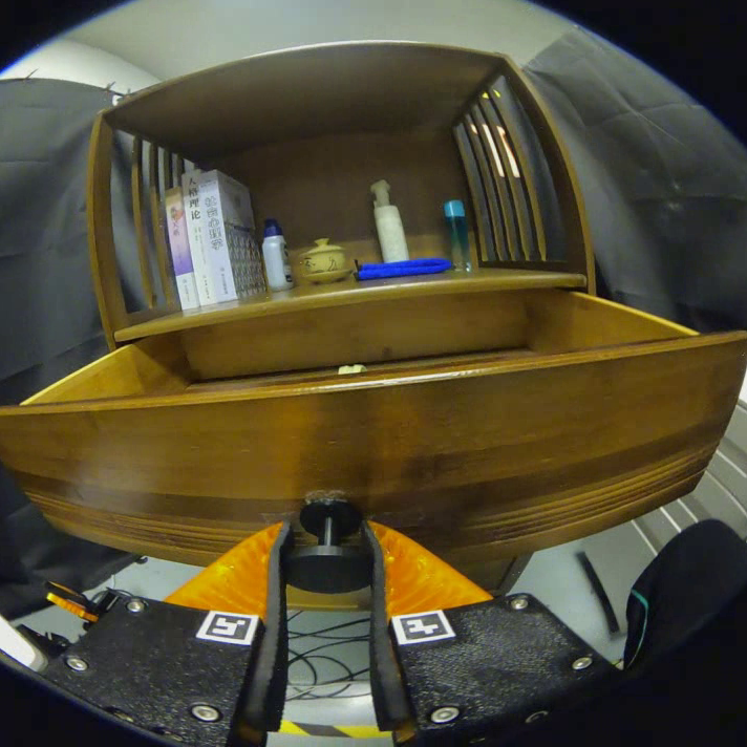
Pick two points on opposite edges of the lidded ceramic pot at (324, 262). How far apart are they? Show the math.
True span ≈ 8.9 cm
Edges: (298, 261), (353, 261)
Span in pixels = 353 - 298 = 55 px
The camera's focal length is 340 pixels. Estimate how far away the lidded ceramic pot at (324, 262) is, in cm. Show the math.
Distance from the camera = focal length · true span / span in pixels = 340 · 8.9 / 55 = 55.0 cm
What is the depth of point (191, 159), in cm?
53.2
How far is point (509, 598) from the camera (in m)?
0.061
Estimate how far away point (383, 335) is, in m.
0.412
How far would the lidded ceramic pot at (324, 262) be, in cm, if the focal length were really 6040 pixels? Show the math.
Distance from the camera = focal length · true span / span in pixels = 6040 · 8.9 / 55 = 977.4 cm
